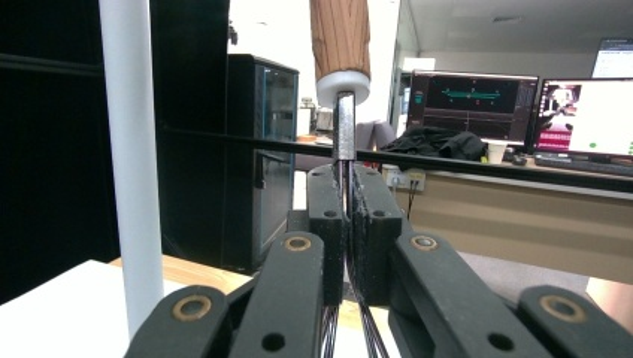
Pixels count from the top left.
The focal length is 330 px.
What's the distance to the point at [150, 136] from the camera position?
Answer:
The point at [150, 136] sits about 15.5 centimetres away.
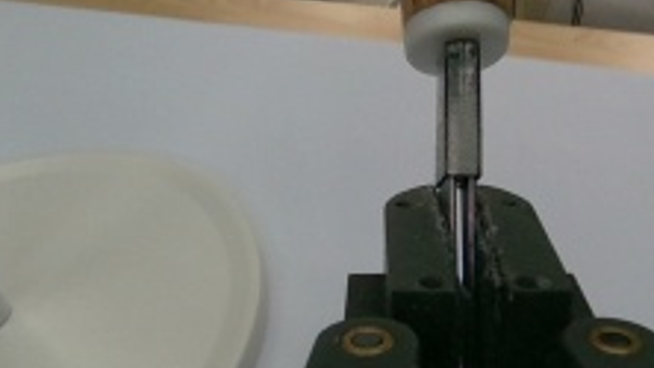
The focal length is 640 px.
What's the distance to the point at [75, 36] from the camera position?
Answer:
The point at [75, 36] sits about 46.2 centimetres away.
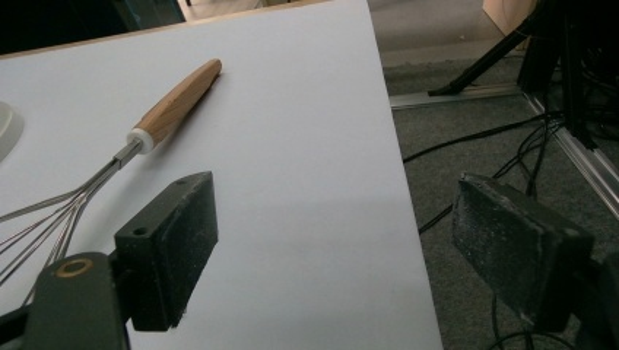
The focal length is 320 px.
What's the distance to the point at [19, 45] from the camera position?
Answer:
The point at [19, 45] sits about 130.0 centimetres away.
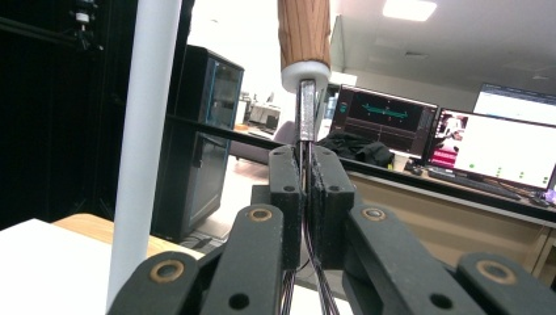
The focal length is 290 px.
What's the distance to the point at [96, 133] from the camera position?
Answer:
The point at [96, 133] sits about 129.1 centimetres away.
